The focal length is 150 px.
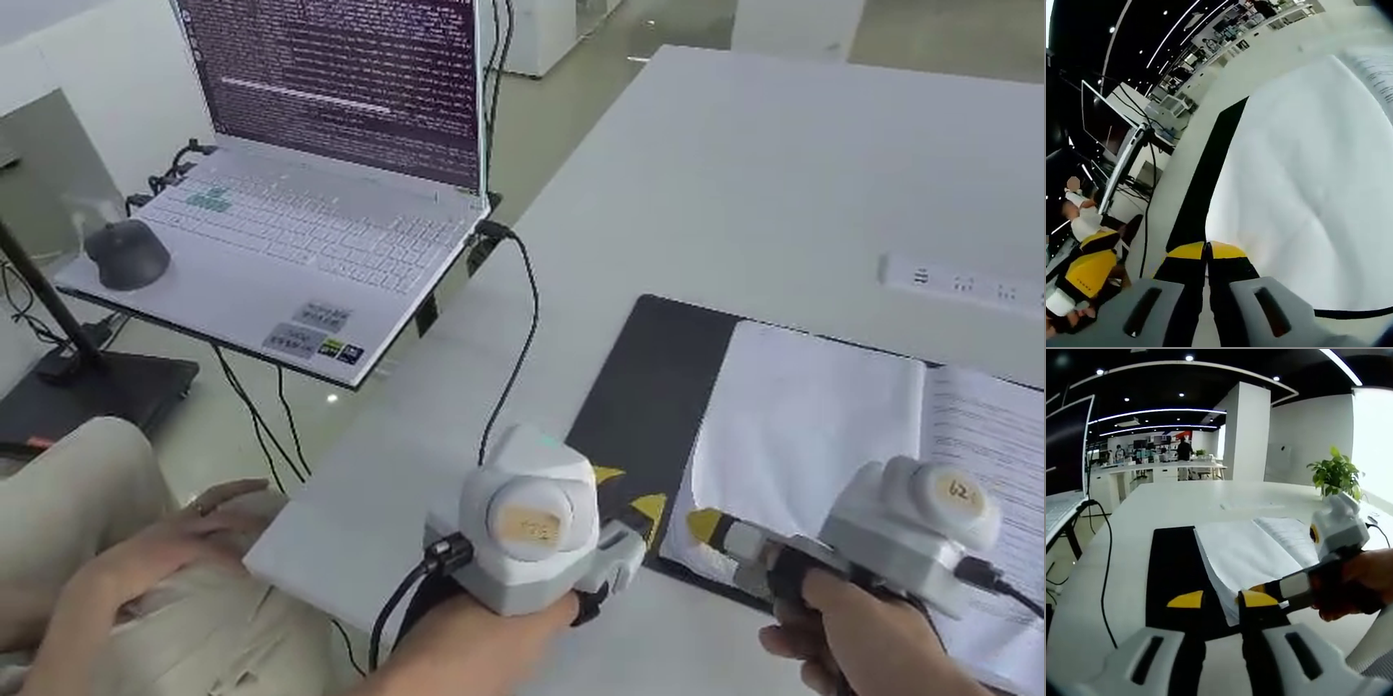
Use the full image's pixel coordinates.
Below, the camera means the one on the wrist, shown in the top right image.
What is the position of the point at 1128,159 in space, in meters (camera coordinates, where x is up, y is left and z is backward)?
(0.038, 0.232, -0.343)

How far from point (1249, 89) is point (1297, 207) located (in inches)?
11.95

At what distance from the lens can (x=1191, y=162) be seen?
31.8 cm

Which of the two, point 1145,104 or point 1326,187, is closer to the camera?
point 1326,187

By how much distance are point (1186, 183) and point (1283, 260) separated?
0.732 ft

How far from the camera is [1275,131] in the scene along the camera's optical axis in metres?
0.17

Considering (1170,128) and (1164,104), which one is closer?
(1164,104)

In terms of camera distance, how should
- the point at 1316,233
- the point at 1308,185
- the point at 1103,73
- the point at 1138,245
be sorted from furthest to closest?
the point at 1103,73 → the point at 1138,245 → the point at 1308,185 → the point at 1316,233

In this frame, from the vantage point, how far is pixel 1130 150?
336 mm

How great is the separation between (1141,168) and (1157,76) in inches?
165.93

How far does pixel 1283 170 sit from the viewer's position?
138 mm

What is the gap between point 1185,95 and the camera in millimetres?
2764

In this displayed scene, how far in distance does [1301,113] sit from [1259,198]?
114 mm

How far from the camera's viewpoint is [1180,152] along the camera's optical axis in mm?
413

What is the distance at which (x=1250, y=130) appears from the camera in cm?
20.8

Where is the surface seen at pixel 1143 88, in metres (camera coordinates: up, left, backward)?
(2.901, 2.475, -4.085)

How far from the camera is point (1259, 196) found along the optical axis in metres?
0.14
